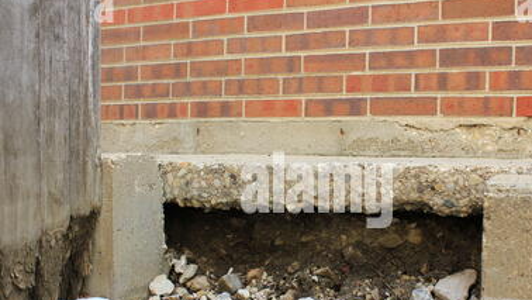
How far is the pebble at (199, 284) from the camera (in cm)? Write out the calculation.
Edges: (185, 283), (210, 283)
True span ≈ 8.4 cm
Apparent span = 210 − 185 = 25 px
Focal length ≈ 550 px
Distance = focal length × true span ÷ apparent span = 550 × 8.4 ÷ 25 = 184.8 cm
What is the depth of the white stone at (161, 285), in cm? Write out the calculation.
Edges: (148, 285), (175, 285)
True span ≈ 8.9 cm
Apparent span = 175 − 148 = 27 px
Distance = focal length × true span ÷ apparent span = 550 × 8.9 ÷ 27 = 181.3 cm
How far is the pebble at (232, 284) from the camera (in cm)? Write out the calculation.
Edges: (218, 283), (242, 283)
True span ≈ 8.2 cm
Apparent span = 242 − 218 = 24 px
Distance = focal length × true span ÷ apparent span = 550 × 8.2 ÷ 24 = 187.9 cm
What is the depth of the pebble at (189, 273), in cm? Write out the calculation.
Edges: (193, 263), (182, 283)
True span ≈ 8.1 cm
Apparent span = √((193 − 182)² + (283 − 263)²) = 23 px
Distance = focal length × true span ÷ apparent span = 550 × 8.1 ÷ 23 = 193.7 cm
